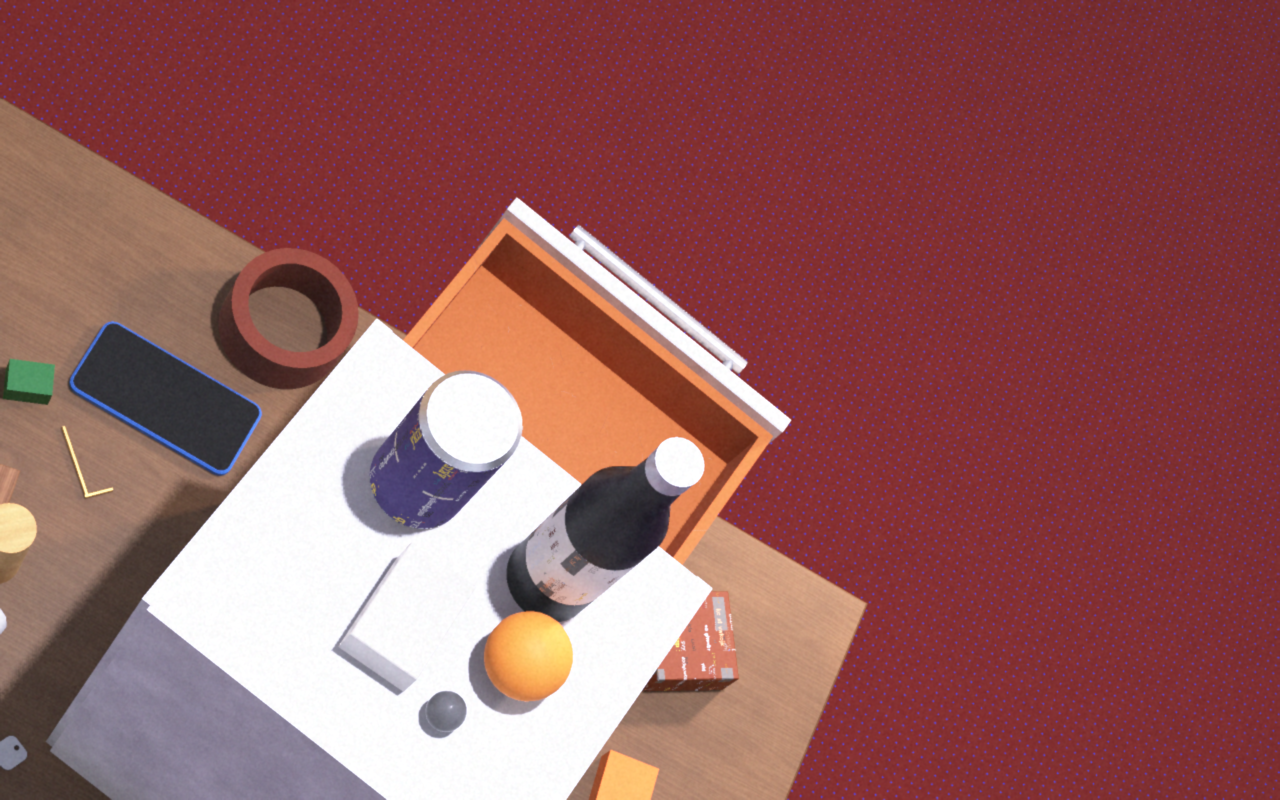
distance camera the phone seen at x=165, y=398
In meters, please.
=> Roughly 2.1m from the viewpoint.
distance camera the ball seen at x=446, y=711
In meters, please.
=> Roughly 1.6m from the viewpoint.
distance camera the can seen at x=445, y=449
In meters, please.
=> Roughly 1.6m from the viewpoint.
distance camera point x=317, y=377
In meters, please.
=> Roughly 2.1m from the viewpoint.
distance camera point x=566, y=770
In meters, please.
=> Roughly 1.7m from the viewpoint.
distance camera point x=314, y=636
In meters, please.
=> Roughly 1.7m from the viewpoint.
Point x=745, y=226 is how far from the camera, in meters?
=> Approximately 3.4m.
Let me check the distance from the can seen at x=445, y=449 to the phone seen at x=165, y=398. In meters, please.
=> 0.5m
